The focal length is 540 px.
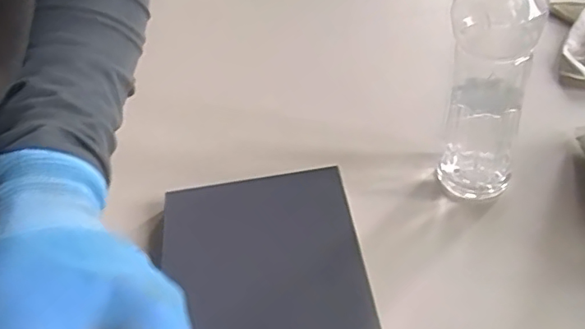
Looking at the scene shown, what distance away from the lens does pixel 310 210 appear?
454 mm

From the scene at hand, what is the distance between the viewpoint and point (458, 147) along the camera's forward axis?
0.47 m

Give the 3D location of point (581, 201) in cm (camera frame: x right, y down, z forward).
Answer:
(26.6, 3.4, 46.5)

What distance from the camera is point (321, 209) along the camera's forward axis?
0.45 metres

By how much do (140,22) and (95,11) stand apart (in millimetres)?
32

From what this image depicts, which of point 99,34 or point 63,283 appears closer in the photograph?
point 63,283

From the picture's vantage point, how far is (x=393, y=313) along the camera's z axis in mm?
421

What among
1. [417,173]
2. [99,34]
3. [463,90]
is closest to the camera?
[99,34]

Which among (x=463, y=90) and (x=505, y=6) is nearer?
(x=505, y=6)

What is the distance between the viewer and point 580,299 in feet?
1.30

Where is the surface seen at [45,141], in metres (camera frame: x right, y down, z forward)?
(-0.113, -0.010, 0.268)

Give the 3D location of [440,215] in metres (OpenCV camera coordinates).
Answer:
(0.135, 0.047, 0.470)

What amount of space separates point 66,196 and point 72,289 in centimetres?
5.7

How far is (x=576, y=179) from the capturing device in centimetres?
48.3

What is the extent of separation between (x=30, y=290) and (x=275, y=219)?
257 mm

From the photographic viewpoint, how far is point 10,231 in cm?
23.3

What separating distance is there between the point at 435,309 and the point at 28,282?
30.3 centimetres

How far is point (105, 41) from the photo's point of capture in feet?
1.07

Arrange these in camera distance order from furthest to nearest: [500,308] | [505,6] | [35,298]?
[500,308]
[505,6]
[35,298]

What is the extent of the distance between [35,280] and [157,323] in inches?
1.89

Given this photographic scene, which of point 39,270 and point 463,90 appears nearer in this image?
point 39,270

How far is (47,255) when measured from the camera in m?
0.23

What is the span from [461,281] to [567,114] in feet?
0.84
